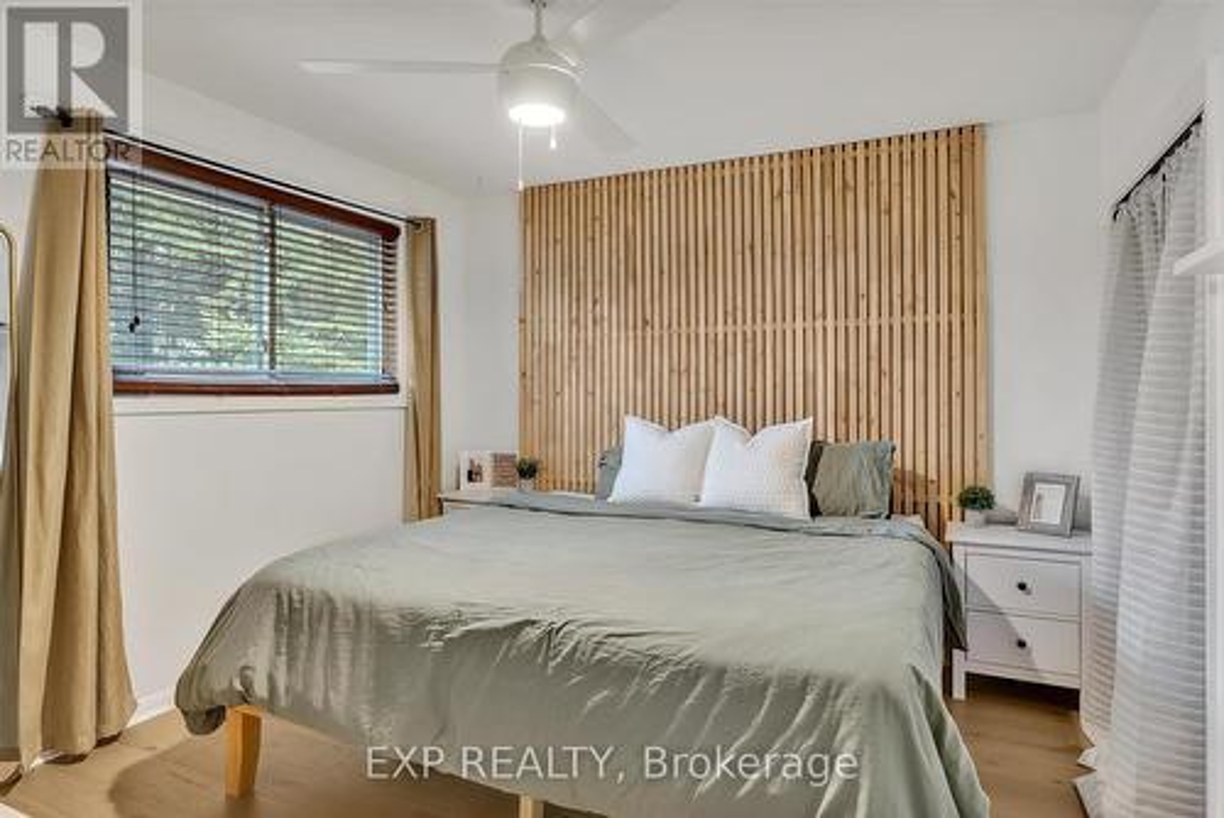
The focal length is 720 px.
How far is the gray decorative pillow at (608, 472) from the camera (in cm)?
366.9
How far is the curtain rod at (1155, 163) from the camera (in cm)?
221.7
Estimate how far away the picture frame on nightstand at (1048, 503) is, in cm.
302.7
